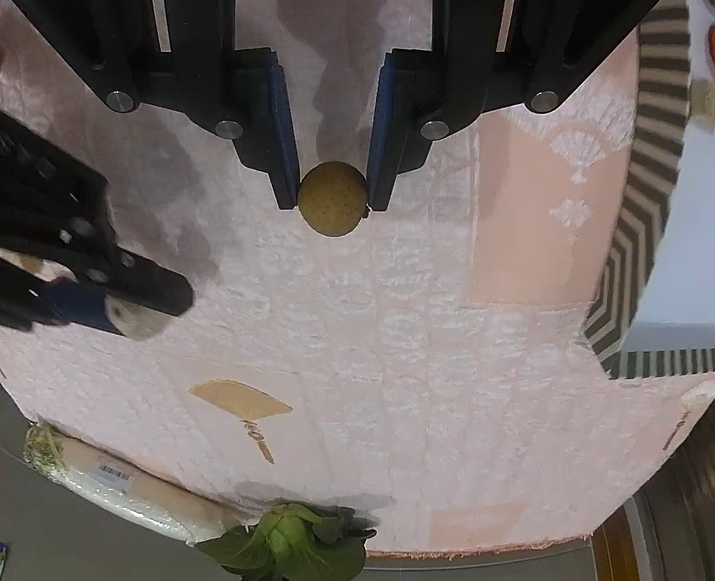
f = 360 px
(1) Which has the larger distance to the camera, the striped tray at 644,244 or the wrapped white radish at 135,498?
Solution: wrapped white radish
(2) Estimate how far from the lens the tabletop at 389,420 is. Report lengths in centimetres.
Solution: 23.2
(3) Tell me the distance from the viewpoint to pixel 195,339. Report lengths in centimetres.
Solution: 21.0
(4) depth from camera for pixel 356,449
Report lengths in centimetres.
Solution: 25.6
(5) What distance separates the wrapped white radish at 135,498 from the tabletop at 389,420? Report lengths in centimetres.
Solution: 31.6
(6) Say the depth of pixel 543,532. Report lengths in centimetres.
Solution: 35.7
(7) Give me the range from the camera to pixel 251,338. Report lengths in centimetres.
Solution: 20.3
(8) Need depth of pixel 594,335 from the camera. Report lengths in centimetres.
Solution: 16.0
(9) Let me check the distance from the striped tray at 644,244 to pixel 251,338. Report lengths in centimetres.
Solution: 20.7
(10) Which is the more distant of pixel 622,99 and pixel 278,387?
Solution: pixel 278,387
